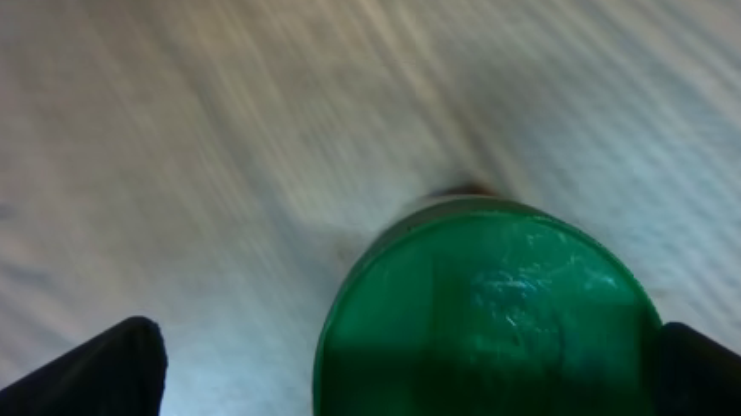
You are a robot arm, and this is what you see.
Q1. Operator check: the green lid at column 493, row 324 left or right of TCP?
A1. right

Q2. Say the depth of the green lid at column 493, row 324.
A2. around 9.6 cm

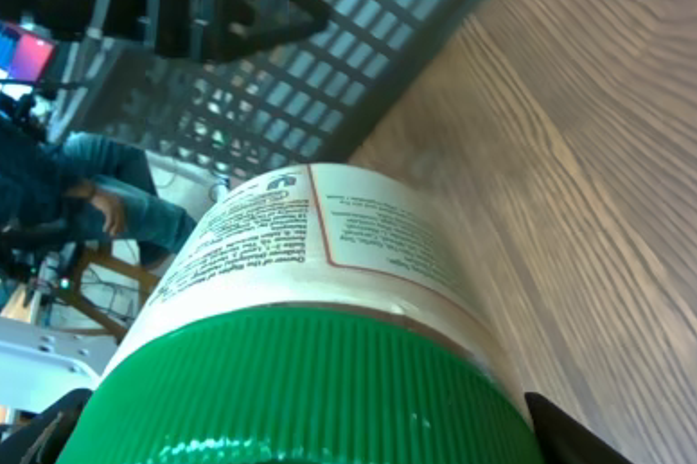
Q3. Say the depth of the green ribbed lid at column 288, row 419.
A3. around 6.1 cm

